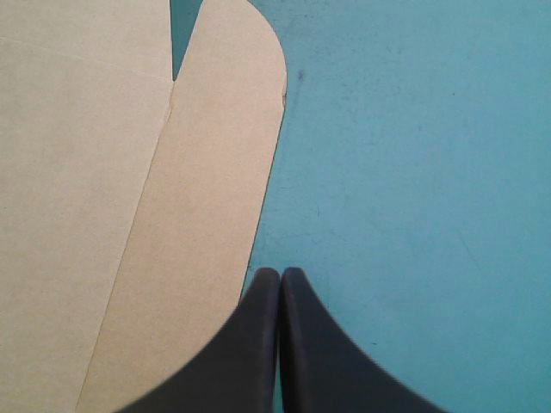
Distance of the point at 272,366 from the lens? Answer in centimeters. Format: JSON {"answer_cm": 7.6}
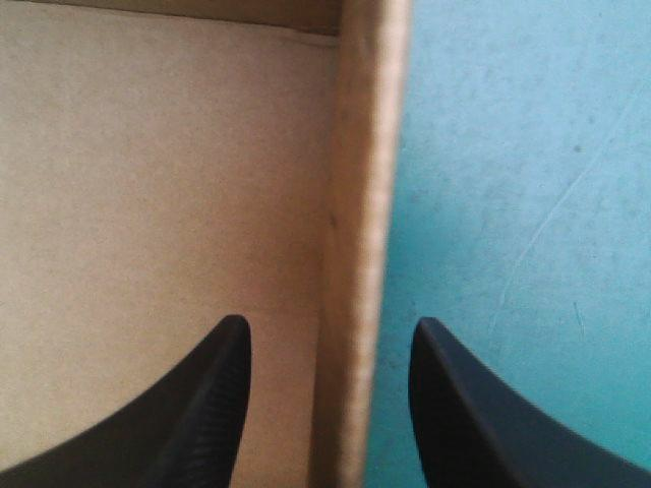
Distance of the point at 446,230 from the lens? Answer in centimeters. Format: JSON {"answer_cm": 16.3}
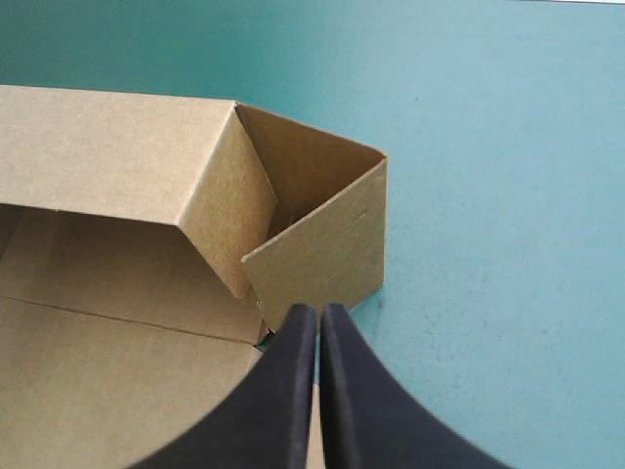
Distance of the point at 206,400 from the lens? Answer in centimeters. Format: JSON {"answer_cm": 40.8}
